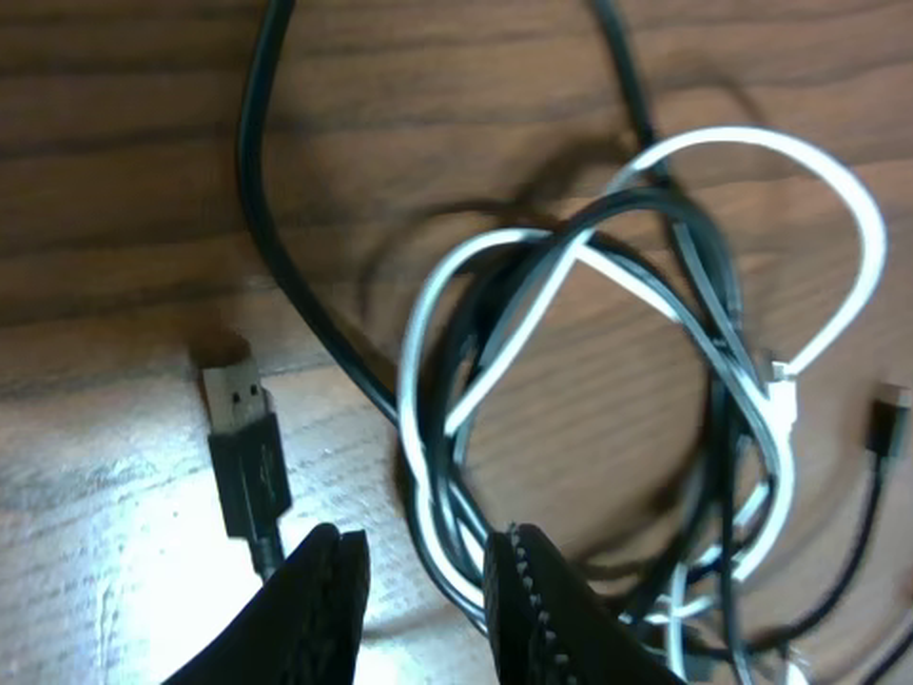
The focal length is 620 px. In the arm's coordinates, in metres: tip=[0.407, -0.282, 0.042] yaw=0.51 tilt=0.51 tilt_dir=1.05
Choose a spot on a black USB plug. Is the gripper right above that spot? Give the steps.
Black USB plug: at (244, 438)
Going straight down, the gripper lands at: (331, 454)
Offset right in the image: about -0.019 m
Offset up in the image: about 0.009 m
Image right, in the arm's axes = (cos(yaw), sin(yaw)) = (cos(0.51), sin(0.51)) = (0.873, 0.488)
Image up, in the arm's axes = (-sin(yaw), cos(yaw)) = (-0.488, 0.873)
Move = offset right * image right + offset up * image up = -0.019 * (0.873, 0.488) + 0.009 * (-0.488, 0.873) = (-0.021, -0.001) m
New position = tip + move = (0.407, -0.282) + (-0.021, -0.001) = (0.386, -0.283) m
Length of the move = sqrt((-0.021)^2 + (-0.001)^2) = 0.021 m
Lined up (within 0.02 m)? 0.021 >= 0.02, so no
